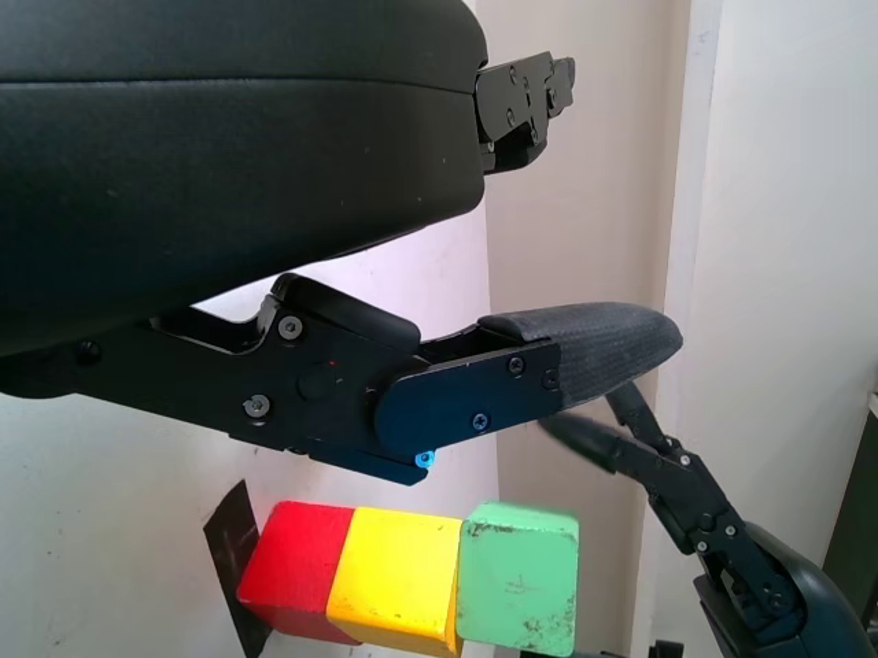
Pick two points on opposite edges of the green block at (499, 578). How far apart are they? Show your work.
Actual span ≈ 4.7 cm
Opposite edges: (458, 576), (576, 582)
Span in pixels = sqrt((576 - 458)^2 + (582 - 576)^2) = 118 px
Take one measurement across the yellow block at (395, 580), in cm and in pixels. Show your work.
Actual span ≈ 5.1 cm
Opposite edges: (336, 573), (456, 588)
Span in pixels = sqrt((456 - 336)^2 + (588 - 573)^2) = 121 px
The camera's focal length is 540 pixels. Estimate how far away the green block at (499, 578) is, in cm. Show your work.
Distance = focal length * actual span / span in pixels = 540 * 4.7 / 118 = 21.5 cm
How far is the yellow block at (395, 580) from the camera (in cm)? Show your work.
Distance = focal length * actual span / span in pixels = 540 * 5.1 / 121 = 22.8 cm
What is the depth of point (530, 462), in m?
1.085
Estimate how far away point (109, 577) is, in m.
0.167
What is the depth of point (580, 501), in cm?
110.4
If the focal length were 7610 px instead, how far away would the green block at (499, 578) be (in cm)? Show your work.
Distance = focal length * actual span / span in pixels = 7610 * 4.7 / 118 = 303.1 cm
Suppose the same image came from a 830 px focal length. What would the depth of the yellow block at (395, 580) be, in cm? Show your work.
Distance = focal length * actual span / span in pixels = 830 * 5.1 / 121 = 35.0 cm
